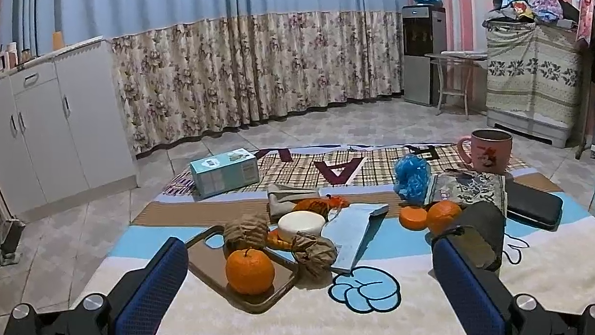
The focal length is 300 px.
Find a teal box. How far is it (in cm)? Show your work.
Location: (231, 170)
Endpoints: (194, 180), (257, 162)
Span in the image = sqrt((257 - 194)^2 + (180 - 162)^2) = 66 px
Real span ≈ 11.3 cm
Depth = focal length * real span / span in the image = 300 * 11.3 / 66 = 51.4 cm
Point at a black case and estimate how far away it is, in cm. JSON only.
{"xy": [536, 207], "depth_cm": 33.0}
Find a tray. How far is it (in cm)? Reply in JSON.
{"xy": [207, 262], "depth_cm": 33.1}
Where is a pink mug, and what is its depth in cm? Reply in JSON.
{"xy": [490, 146], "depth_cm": 43.5}
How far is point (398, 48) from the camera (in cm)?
305.2
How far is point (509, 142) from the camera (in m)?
0.43
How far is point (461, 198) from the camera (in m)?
0.37
